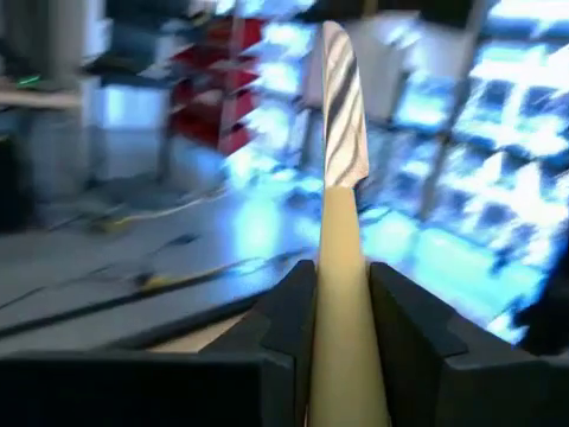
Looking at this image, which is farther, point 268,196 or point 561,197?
point 268,196

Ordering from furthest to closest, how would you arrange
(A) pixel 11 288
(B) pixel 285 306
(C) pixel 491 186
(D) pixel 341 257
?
(C) pixel 491 186, (A) pixel 11 288, (D) pixel 341 257, (B) pixel 285 306

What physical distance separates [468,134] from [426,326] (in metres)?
3.411

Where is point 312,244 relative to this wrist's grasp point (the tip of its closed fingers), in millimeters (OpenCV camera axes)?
(212, 235, 2991)

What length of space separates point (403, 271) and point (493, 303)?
2.086 ft

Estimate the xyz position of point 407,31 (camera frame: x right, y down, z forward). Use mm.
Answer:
(1009, -1495, 3098)

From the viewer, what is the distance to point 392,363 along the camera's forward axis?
7.6cm

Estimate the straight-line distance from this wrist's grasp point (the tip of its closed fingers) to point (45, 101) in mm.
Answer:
2674

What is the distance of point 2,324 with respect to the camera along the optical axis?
67.71 inches

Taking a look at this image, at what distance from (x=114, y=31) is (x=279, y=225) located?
1.839 m

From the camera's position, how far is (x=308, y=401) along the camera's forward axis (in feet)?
0.248

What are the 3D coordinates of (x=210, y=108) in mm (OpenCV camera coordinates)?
(-749, -1065, 3953)

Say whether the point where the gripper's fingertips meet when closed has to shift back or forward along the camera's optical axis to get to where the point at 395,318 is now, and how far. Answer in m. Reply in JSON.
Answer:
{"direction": "back", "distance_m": 0.030}

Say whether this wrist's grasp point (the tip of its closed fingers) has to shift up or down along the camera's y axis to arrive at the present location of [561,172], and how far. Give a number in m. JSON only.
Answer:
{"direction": "up", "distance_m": 0.325}

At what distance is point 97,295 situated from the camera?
6.593ft

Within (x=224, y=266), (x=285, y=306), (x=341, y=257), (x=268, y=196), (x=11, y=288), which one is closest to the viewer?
(x=285, y=306)

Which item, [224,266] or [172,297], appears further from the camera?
[224,266]

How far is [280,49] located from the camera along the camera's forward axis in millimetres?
3953

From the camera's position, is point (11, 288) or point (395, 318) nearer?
point (395, 318)

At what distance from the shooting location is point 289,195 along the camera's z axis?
13.553 feet

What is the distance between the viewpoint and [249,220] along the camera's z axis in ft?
10.986

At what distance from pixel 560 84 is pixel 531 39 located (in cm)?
39.0

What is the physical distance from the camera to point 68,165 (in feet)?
10.347

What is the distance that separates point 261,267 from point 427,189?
1.733 meters

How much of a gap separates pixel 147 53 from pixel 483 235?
292.6cm

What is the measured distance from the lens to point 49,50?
2.643 meters

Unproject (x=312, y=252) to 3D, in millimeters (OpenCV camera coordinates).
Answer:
(216, 296, 2932)
